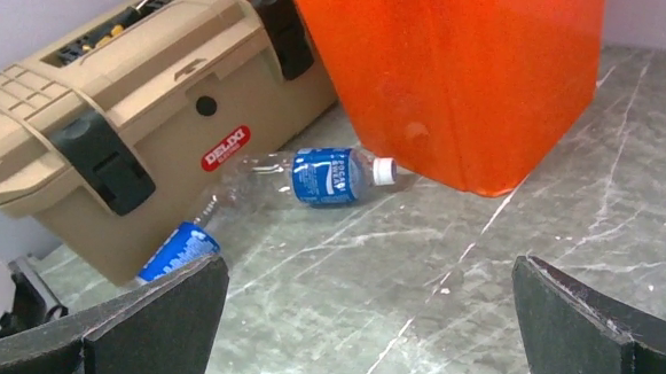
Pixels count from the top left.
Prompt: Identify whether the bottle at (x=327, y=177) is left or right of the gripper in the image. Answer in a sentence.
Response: The side of the gripper that the bottle at (x=327, y=177) is on is the left.

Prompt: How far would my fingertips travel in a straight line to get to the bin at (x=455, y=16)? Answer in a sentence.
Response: The straight-line distance between the gripper tips and the bin at (x=455, y=16) is 0.298 metres.

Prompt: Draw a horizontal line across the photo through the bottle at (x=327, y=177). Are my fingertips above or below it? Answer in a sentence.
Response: In the photo, the fingertips are below the bottle at (x=327, y=177).

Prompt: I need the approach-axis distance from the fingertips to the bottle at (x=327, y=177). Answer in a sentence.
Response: The remaining forward travel before the fingers are even with the bottle at (x=327, y=177) is 0.305 metres.

